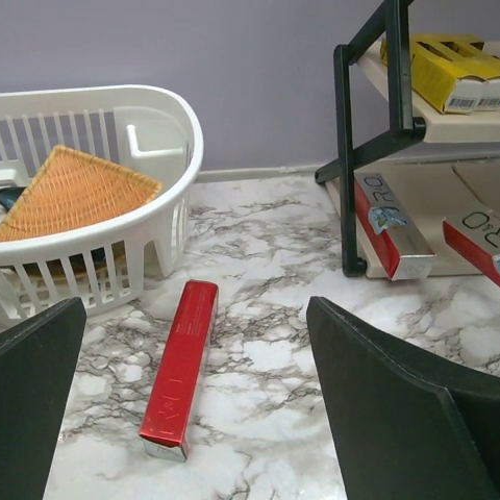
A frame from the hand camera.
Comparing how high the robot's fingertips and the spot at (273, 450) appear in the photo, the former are higher.
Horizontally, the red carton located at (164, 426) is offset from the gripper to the left.
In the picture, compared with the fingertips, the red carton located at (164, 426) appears lower.
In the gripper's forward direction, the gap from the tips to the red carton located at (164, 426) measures 36 millimetres.
